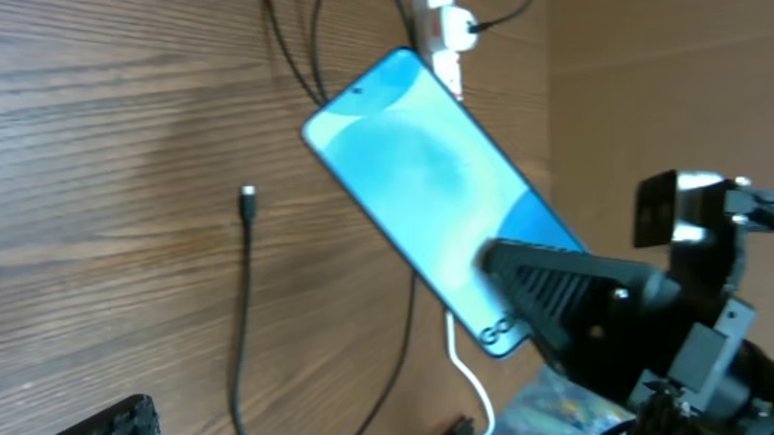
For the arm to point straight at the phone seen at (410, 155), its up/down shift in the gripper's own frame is 1.3 centimetres up.
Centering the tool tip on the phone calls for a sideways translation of 1.4 centimetres right.
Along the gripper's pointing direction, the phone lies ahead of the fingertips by 17.1 centimetres.
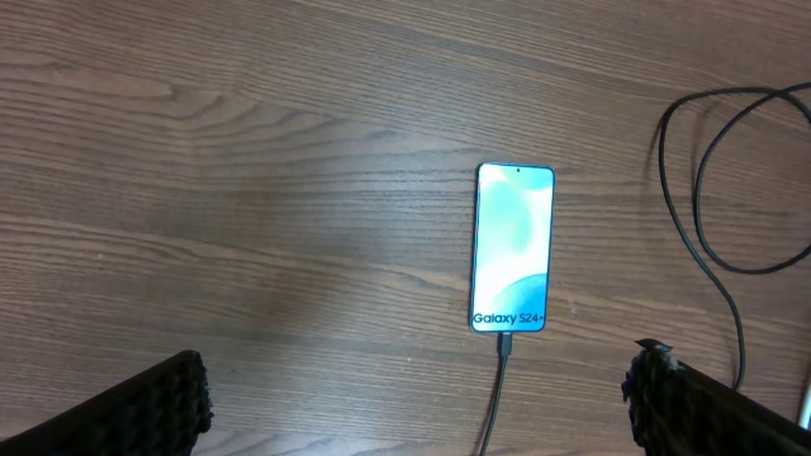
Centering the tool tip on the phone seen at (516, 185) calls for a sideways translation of 10.1 centimetres right.
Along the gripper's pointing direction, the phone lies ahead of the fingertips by 28.9 centimetres.
